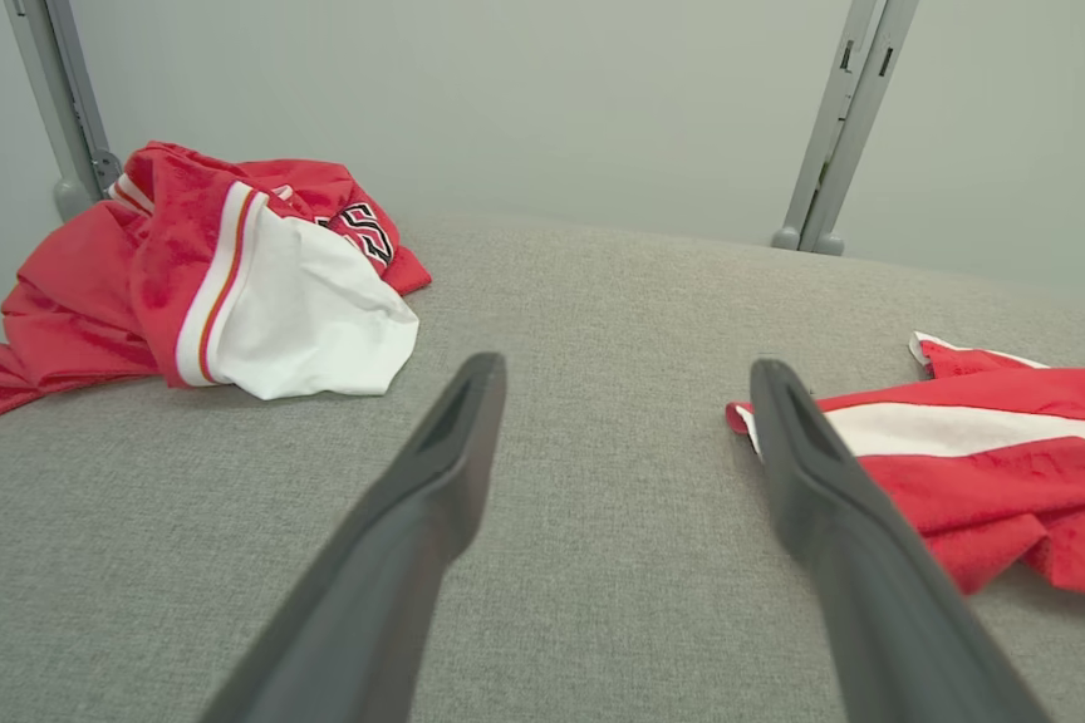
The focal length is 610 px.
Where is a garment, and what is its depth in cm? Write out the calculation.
Pixel: (226, 278)
Opposite edges: (179, 147), (192, 386)
Size in pixels = sqrt((192 - 179)^2 + (386 - 147)^2) = 239 px
Actual size ≈ 11.9 cm
Distance from the camera = focal length * actual size / size in pixels = 610 * 11.9 / 239 = 30.4 cm
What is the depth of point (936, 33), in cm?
76.0
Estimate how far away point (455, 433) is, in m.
0.086
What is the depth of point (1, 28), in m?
0.591
